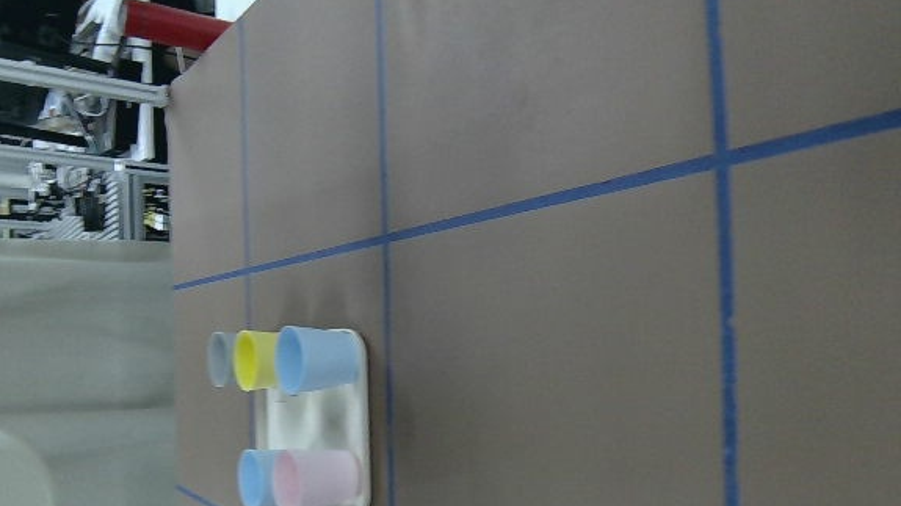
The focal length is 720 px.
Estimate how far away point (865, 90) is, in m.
0.390
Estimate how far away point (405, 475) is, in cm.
76.4
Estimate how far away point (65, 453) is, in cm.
188.4
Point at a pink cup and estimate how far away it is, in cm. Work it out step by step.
Pixel: (314, 481)
Endpoints: (273, 484), (359, 484)
Span in the image = 359 − 273 = 86 px
True span ≈ 10.0 cm
Distance = focal length × true span / span in the image = 720 × 10.0 / 86 = 83.7 cm
